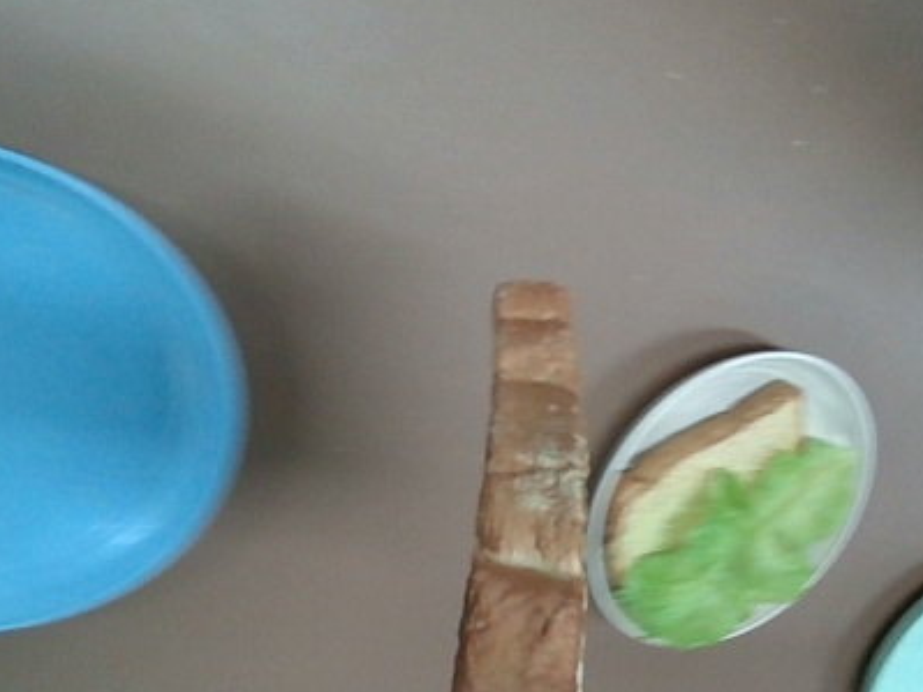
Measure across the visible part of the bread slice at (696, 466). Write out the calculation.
True span ≈ 14.2 cm
Opposite edges: (607, 538), (797, 386)
Span in the image = √((797 - 607)² + (538 - 386)²) = 243 px
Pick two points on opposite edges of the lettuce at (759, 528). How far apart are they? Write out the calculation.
True span ≈ 16.0 cm
Opposite edges: (663, 640), (832, 445)
Span in the image = √((832 - 663)² + (640 - 445)²) = 258 px
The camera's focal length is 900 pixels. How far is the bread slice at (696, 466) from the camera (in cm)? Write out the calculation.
Depth = focal length × true span / span in the image = 900 × 14.2 / 243 = 52.6 cm
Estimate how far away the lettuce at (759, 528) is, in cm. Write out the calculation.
Depth = focal length × true span / span in the image = 900 × 16.0 / 258 = 55.8 cm
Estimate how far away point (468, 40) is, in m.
0.38
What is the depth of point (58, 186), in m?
0.32
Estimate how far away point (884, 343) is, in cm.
57.0
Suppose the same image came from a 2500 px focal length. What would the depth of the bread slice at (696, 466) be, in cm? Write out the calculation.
Depth = focal length × true span / span in the image = 2500 × 14.2 / 243 = 146.1 cm
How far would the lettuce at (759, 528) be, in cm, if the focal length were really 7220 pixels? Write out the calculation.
Depth = focal length × true span / span in the image = 7220 × 16.0 / 258 = 447.8 cm
